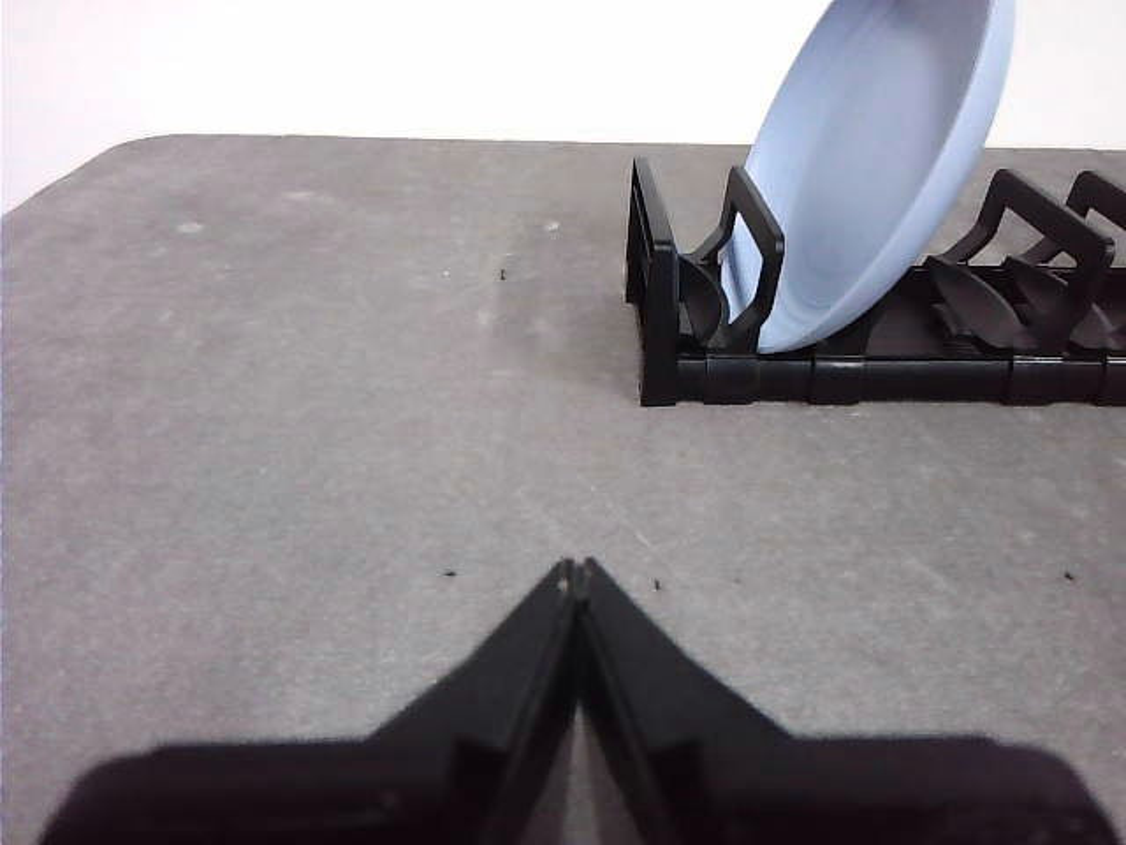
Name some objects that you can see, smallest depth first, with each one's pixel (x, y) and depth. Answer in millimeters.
- black dish rack: [1047, 324]; 372 mm
- light blue plate: [875, 131]; 372 mm

